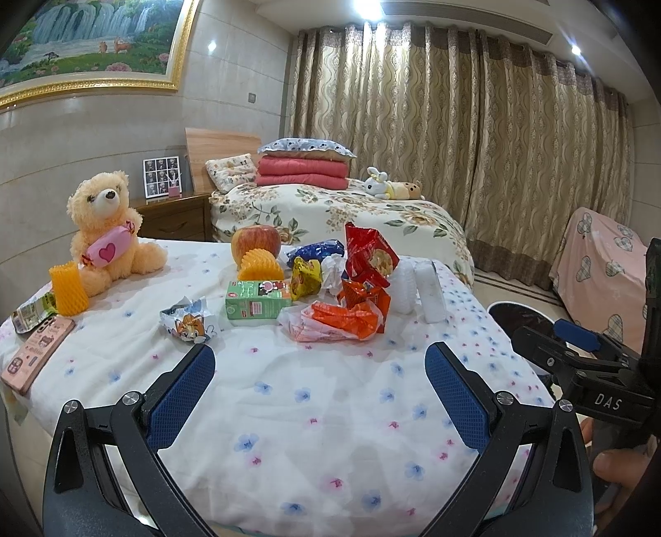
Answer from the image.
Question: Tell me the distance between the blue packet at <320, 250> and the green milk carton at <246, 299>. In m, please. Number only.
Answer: 0.187

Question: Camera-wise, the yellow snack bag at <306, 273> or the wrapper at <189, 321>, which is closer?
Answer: wrapper

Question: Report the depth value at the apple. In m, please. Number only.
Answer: 0.413

